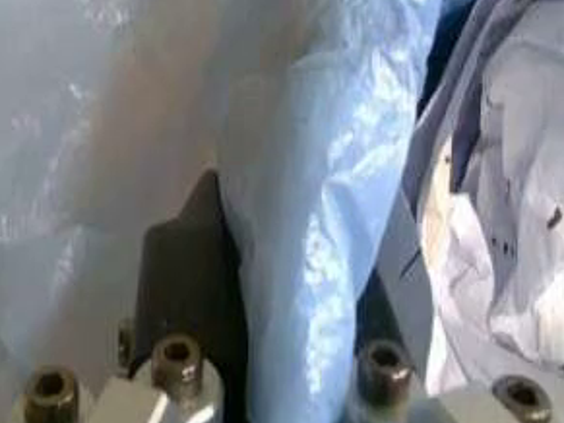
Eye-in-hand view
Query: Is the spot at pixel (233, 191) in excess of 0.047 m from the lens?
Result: Yes.
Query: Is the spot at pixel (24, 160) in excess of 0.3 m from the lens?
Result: No.
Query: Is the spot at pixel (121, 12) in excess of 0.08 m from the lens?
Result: Yes.
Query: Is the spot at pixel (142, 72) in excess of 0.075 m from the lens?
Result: Yes.
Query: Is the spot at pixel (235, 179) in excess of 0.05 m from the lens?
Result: Yes.
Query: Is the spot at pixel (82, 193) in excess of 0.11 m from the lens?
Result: Yes.
